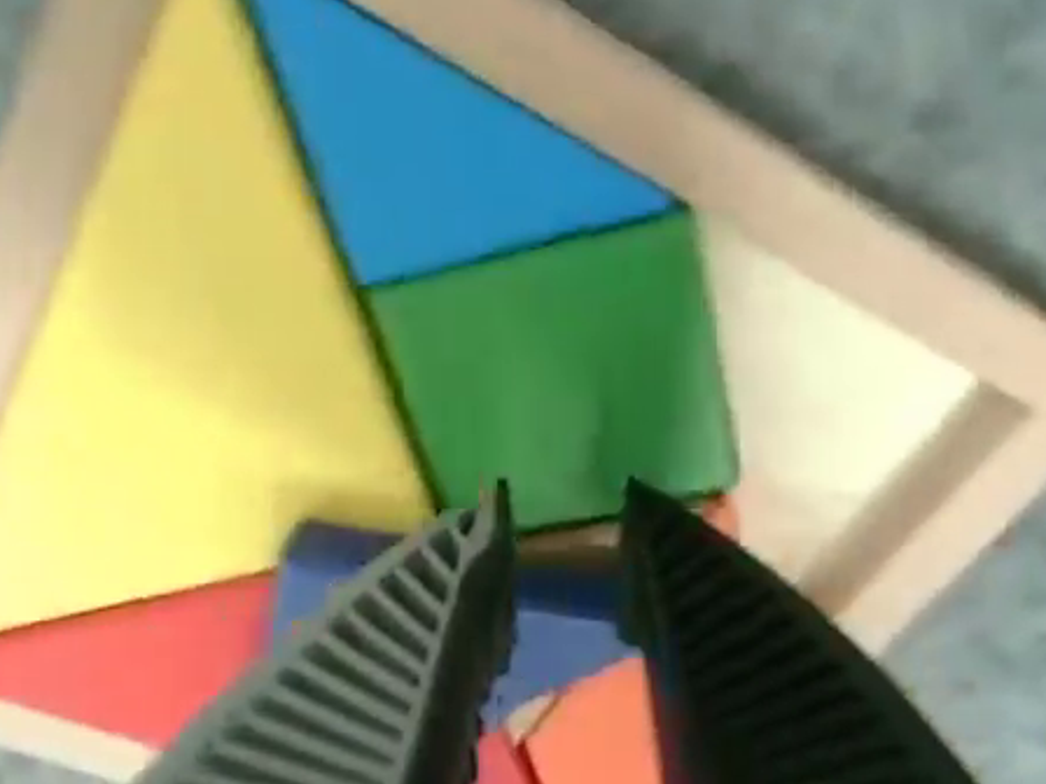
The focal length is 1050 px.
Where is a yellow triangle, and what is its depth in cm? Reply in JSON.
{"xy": [199, 407], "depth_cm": 12.8}
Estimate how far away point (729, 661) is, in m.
0.099
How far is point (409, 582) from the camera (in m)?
0.108
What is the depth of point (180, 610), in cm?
14.4
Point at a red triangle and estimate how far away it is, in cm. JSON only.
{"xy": [127, 670], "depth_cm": 14.9}
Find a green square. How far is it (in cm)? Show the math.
Location: (559, 367)
Opposite edges: (412, 421), (716, 347)
Size in pixels = √((716 - 412)² + (421 - 347)²) = 313 px
True size ≈ 3.8 cm
Depth = focal length · true size / size in pixels = 1050 · 3.8 / 313 = 12.7 cm
